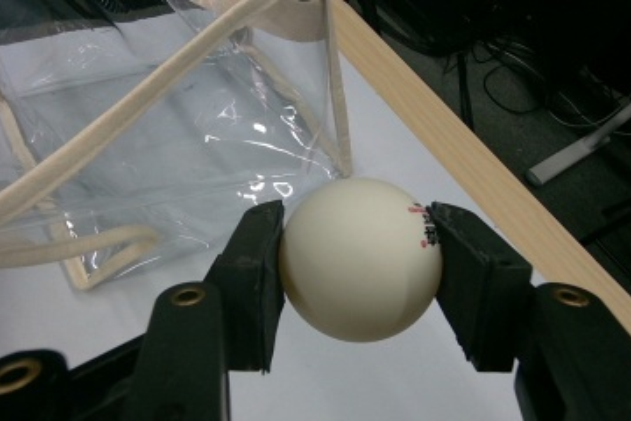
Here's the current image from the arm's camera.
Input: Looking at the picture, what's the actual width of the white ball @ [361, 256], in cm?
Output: 3.6 centimetres
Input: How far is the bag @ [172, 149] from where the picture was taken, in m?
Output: 0.350 metres
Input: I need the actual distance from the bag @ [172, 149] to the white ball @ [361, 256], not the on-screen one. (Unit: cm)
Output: 31.4 centimetres
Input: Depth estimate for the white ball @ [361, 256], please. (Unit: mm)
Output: 81 millimetres
